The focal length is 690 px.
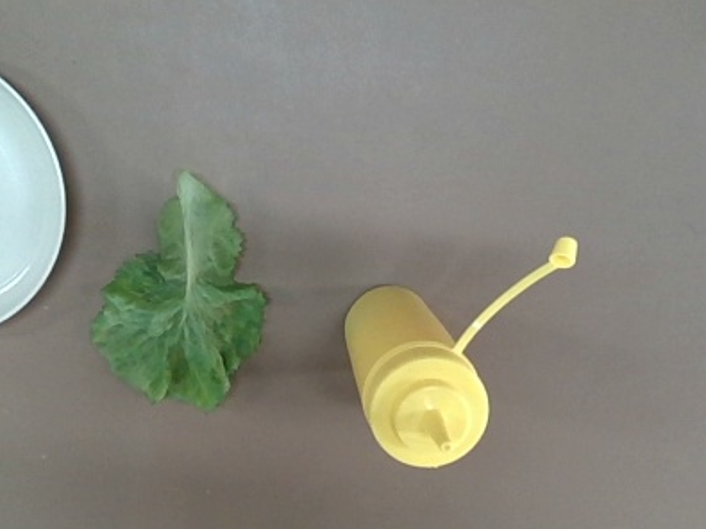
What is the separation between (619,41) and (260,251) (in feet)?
0.92

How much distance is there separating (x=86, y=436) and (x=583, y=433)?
0.39 m

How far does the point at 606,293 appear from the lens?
1.716 feet

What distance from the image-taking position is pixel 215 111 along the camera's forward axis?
1.559 ft

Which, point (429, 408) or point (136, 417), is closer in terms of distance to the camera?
point (429, 408)

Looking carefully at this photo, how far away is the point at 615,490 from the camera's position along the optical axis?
55.5 centimetres

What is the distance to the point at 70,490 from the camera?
51.8cm

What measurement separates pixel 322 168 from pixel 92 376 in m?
0.23

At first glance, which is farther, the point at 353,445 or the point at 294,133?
the point at 353,445

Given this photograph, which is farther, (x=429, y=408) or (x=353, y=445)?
(x=353, y=445)

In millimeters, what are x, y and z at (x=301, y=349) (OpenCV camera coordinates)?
(-39, 64, 513)

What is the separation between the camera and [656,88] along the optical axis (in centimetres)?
49.8

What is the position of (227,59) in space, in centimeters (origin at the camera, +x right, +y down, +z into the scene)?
(-8.5, -13.7, 47.0)

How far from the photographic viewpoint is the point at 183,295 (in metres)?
0.48

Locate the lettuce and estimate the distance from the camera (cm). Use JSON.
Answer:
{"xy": [183, 302], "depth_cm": 47.7}

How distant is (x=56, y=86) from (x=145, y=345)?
0.620ft

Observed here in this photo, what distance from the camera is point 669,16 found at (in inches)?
19.28

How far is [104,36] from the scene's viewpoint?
45.9cm
